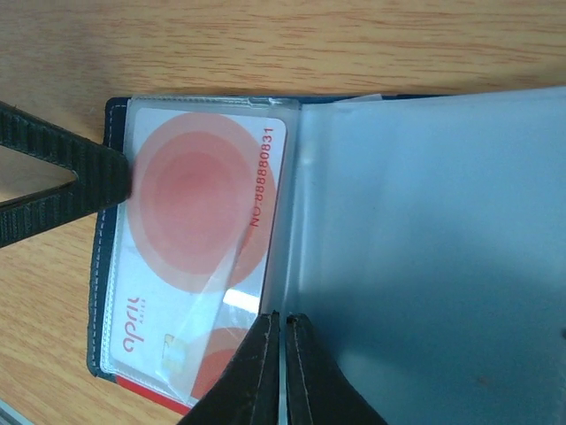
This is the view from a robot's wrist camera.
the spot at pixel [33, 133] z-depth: 9.1 cm.
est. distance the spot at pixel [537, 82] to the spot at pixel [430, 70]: 2.3 cm.
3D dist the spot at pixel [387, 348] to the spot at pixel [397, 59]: 7.3 cm.
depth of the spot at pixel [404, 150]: 8.2 cm.
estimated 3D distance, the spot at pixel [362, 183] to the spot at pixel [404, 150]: 1.3 cm.
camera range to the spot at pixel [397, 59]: 8.8 cm.
